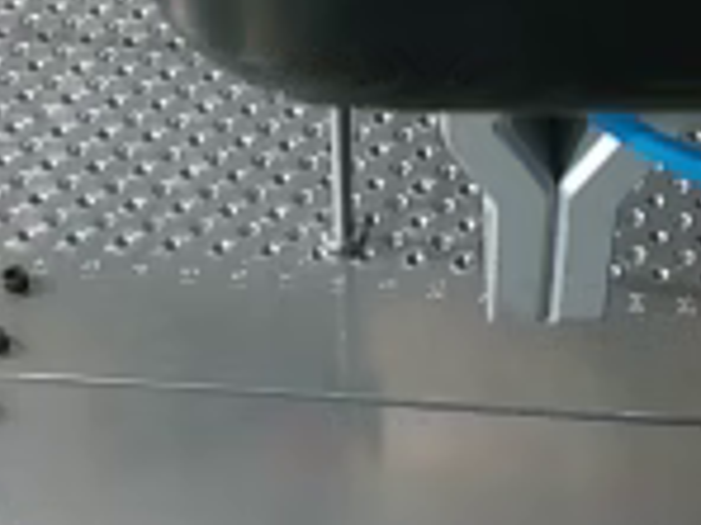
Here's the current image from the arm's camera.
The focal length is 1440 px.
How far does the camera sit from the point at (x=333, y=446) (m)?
0.532 meters

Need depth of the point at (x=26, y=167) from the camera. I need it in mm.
623 millimeters

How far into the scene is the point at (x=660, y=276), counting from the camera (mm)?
581 millimeters

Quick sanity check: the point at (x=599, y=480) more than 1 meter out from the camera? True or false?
False

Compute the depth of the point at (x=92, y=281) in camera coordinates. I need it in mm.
583 millimeters

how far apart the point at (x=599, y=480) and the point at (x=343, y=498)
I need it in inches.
3.6 inches

